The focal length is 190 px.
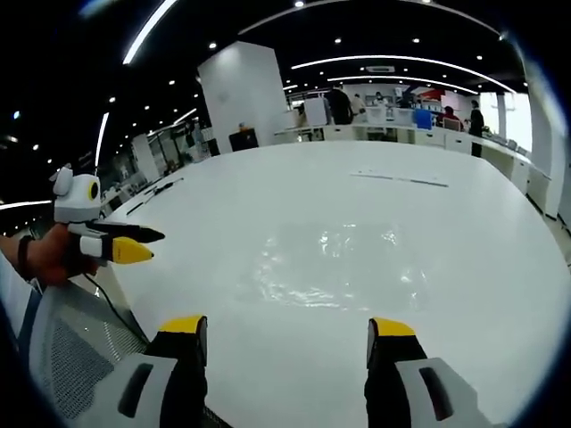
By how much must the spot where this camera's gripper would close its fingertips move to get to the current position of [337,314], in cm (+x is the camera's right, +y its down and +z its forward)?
(4.4, 3.6, 5.3)

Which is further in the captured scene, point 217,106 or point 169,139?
point 169,139

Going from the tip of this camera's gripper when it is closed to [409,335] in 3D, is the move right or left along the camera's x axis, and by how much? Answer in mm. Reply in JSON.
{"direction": "right", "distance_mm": 51}

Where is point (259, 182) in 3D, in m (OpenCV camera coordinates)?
(-0.085, -0.148, 0.583)

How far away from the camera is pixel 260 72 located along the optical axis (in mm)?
2141

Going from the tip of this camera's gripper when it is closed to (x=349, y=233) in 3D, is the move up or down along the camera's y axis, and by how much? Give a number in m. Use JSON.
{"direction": "up", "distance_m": 0.048}

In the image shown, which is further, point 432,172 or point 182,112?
point 182,112

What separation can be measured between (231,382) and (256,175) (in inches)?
24.98

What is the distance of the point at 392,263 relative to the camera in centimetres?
22.0

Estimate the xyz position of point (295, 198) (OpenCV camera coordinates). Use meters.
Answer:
(0.023, -0.071, 0.433)

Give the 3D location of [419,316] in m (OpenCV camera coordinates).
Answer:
(0.144, 0.095, 0.147)

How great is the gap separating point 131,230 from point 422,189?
1.997ft

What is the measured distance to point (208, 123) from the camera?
2502 mm

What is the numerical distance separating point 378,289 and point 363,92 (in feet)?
21.24

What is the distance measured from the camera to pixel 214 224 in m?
0.40

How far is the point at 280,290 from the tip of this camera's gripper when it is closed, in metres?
0.10

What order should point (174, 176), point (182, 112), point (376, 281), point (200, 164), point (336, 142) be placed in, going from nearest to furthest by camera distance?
point (376, 281) < point (336, 142) < point (174, 176) < point (200, 164) < point (182, 112)

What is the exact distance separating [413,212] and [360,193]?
0.429 ft

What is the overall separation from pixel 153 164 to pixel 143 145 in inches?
25.23

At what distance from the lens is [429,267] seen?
0.19 metres

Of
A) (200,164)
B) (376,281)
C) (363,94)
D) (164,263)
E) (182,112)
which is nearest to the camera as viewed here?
(376,281)

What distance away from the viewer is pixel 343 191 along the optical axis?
42.2cm

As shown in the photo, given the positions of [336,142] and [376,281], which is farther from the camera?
[336,142]

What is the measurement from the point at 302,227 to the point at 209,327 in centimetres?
22.1

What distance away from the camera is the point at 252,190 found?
536mm

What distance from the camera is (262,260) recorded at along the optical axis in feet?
0.91

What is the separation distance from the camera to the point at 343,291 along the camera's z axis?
205 mm
